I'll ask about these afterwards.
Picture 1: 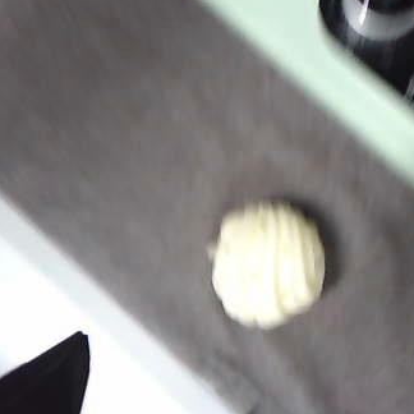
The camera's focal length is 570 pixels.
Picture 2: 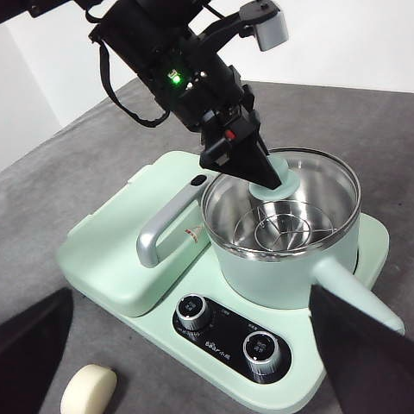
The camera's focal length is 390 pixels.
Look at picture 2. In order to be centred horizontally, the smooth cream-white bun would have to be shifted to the right.
